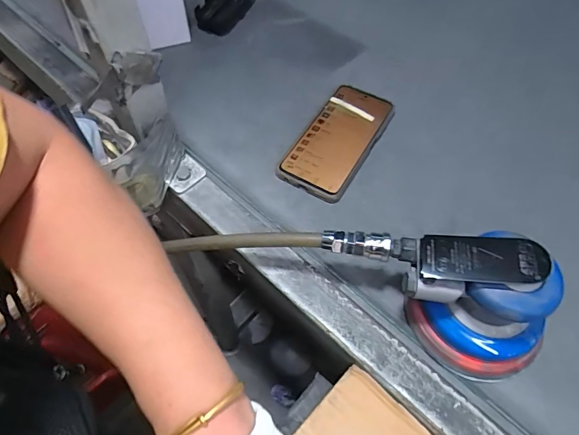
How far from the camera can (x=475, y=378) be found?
0.340m

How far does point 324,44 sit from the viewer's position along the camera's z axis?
1.841 ft

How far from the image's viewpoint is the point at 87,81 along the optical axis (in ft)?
1.724

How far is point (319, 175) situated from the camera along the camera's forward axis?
1.431 feet

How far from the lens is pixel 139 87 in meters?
0.350

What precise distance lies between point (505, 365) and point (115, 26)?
40.2 centimetres

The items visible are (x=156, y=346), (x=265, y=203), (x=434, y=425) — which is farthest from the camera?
(x=265, y=203)

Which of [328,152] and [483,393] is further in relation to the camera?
[328,152]

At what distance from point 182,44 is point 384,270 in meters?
0.431

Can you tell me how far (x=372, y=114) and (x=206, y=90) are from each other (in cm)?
21.9

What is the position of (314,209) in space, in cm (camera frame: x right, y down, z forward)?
(2.6, -0.8, 42.5)

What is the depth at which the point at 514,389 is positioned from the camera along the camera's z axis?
341mm

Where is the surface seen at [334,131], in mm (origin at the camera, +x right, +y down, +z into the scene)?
(52, -99, 470)

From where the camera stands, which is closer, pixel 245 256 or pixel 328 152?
pixel 245 256

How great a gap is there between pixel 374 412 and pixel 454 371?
75 millimetres

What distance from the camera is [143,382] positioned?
0.222 metres

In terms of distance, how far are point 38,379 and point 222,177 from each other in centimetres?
24.8

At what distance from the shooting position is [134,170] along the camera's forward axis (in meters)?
0.387

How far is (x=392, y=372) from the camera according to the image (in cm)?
33.7

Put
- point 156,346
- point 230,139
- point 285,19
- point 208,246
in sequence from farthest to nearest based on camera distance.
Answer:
point 285,19 > point 230,139 > point 208,246 > point 156,346

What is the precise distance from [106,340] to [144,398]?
0.039 m

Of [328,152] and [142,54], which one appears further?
[328,152]

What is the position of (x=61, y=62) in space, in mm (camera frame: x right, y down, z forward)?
(-309, -210, 539)
